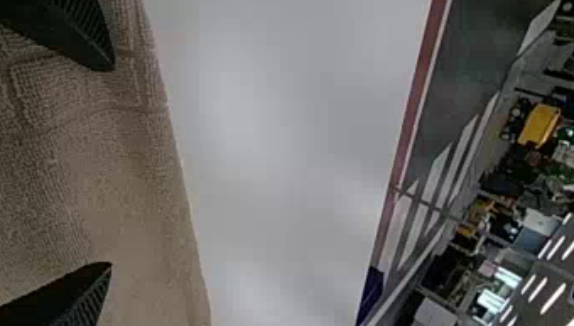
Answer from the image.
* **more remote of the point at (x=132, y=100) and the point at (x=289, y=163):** The point at (x=289, y=163).
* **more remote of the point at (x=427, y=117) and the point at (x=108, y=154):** The point at (x=427, y=117).
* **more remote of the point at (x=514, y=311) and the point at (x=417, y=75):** The point at (x=514, y=311).
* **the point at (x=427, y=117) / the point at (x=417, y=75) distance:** 0.81 meters.
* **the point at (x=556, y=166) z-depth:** 8.14 meters.
